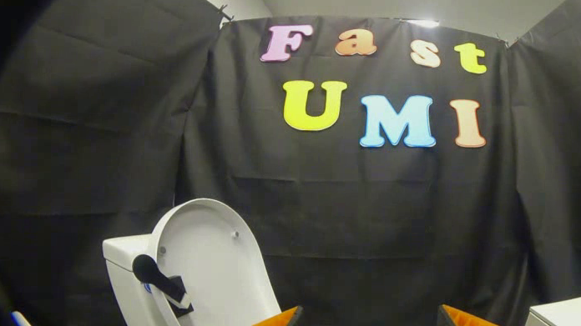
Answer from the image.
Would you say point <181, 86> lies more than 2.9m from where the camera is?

no

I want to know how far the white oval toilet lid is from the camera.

0.53m

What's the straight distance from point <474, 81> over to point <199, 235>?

1.60m

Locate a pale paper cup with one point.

no pale paper cup visible

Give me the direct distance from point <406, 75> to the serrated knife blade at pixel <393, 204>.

not found

